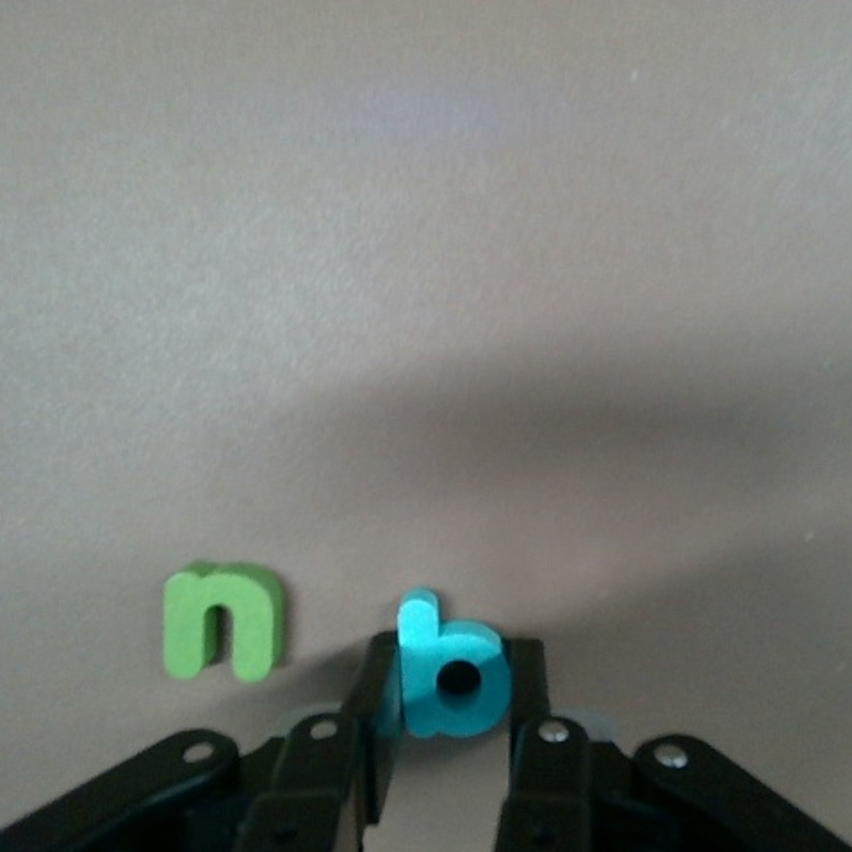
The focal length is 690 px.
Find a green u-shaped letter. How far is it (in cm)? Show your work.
Position in the image: (245, 589)
Opposite edges: (164, 622), (282, 622)
Size in the image = 282 − 164 = 118 px
Physical size ≈ 2.5 cm
Distance from the camera = focal length × physical size ÷ size in the image = 690 × 2.5 ÷ 118 = 14.6 cm
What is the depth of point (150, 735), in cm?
15.7
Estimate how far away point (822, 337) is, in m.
0.16
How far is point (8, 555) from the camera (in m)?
0.15
